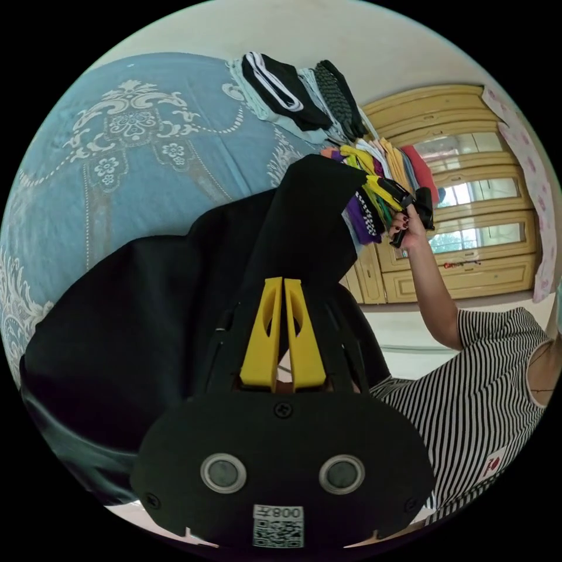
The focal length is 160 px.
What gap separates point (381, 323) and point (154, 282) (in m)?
2.64

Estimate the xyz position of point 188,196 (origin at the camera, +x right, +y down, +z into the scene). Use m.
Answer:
(-0.192, -0.182, 0.271)

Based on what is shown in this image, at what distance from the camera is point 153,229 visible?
22.5 cm

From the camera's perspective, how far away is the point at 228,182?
33.4 cm

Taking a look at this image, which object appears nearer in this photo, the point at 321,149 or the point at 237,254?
the point at 237,254

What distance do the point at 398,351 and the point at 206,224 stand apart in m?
3.03

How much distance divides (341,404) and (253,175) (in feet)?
1.62

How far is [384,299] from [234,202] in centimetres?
240.5

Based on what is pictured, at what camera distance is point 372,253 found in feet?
6.33

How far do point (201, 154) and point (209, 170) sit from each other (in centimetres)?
5.3

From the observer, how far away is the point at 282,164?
1.551ft

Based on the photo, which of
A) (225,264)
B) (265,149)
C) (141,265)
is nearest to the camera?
(141,265)

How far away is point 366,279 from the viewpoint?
2.16 meters

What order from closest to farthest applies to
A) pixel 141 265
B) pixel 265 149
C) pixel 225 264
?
pixel 141 265 < pixel 225 264 < pixel 265 149

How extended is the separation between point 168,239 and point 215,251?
0.285 ft

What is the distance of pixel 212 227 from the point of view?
27.9cm

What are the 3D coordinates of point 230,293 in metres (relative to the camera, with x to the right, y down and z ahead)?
(-0.100, 0.011, 0.301)

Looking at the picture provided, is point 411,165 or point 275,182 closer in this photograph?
point 275,182

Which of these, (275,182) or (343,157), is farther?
(343,157)

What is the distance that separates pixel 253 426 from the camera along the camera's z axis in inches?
1.66

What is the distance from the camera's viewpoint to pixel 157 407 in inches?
7.07

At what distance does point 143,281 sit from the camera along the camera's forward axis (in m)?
0.19

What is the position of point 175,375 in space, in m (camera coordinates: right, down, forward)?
(-0.177, 0.145, 0.212)
